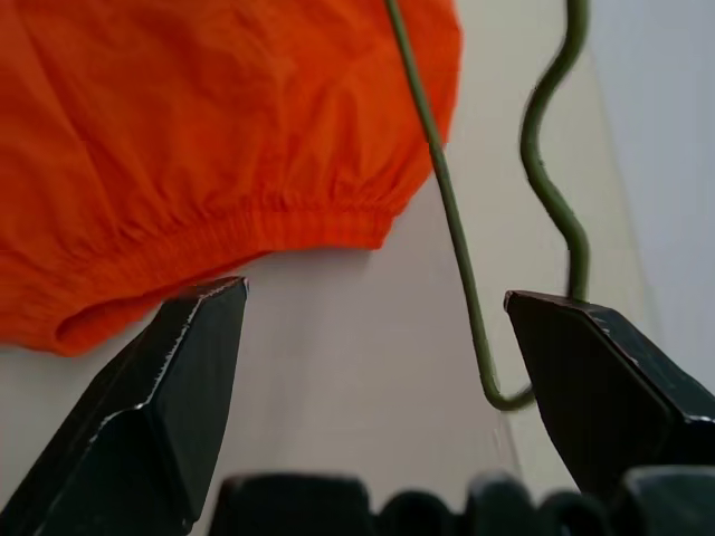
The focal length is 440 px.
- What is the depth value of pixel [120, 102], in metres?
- About 0.231 m
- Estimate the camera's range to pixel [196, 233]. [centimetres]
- About 24.0 cm
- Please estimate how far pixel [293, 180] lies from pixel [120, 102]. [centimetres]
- About 10.2 cm
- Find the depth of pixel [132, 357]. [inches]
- About 2.5 in
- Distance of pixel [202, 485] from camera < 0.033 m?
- No
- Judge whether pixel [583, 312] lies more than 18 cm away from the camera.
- No
